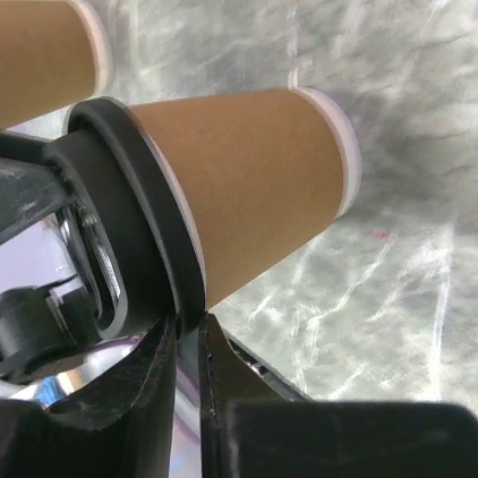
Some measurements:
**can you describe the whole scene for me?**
a brown paper cup with a black lid is right in front of a black gripper, over a grey, marbled-looking surface with pale streaks. part of another brown cup shows in the top left corner. there's also a small red mark on the surface.

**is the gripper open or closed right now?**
the gripper looks closed, with its black fingers together.

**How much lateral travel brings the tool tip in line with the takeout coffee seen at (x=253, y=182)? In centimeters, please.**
2.0 centimeters right

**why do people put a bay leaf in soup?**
it adds a subtle herbal flavor while the soup simmers.

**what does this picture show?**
it's a close-up from a gripper's camera of a brown paper cup with a black lid on a grey streaky surface, with part of a second brown cup nearby.

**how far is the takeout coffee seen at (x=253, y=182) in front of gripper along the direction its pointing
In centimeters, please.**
Approximately 2.8 centimeters

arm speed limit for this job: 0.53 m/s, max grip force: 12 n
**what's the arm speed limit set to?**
the arm speed limit is 0.53 m/s.

